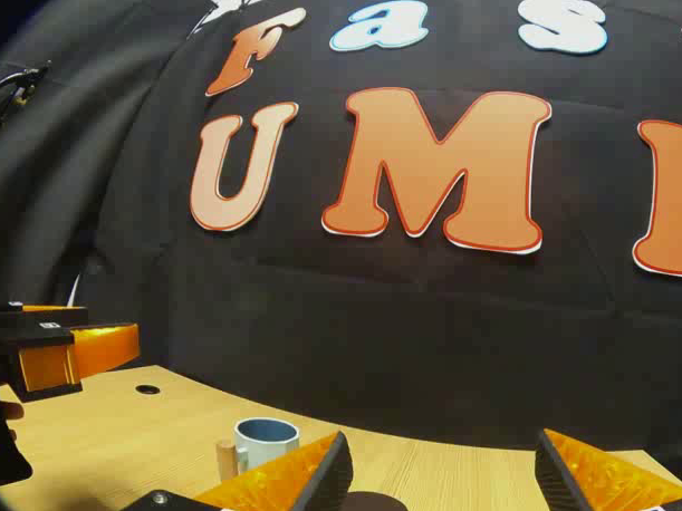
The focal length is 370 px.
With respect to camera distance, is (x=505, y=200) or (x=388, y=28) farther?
(x=388, y=28)

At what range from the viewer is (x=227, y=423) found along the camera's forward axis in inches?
21.68

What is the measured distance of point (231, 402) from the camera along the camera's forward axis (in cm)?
65.4

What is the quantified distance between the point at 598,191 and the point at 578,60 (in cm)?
30.5

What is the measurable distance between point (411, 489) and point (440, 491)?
38mm

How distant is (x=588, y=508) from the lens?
56 millimetres

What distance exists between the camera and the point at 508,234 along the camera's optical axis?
47.4cm

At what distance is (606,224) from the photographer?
0.408 meters

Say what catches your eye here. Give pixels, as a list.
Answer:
- cup (266, 442)

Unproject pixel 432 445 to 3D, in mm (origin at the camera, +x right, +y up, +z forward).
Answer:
(131, -352, 493)

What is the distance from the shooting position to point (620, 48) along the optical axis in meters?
0.407

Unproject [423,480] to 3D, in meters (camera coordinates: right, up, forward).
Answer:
(0.090, -0.343, 0.384)

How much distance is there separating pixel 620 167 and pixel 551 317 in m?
0.288

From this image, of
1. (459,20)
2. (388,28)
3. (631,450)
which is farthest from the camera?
(388,28)

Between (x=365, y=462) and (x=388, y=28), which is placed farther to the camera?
(x=388, y=28)

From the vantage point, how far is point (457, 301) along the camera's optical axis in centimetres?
50.6

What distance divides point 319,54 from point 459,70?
340 mm

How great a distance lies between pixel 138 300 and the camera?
822mm
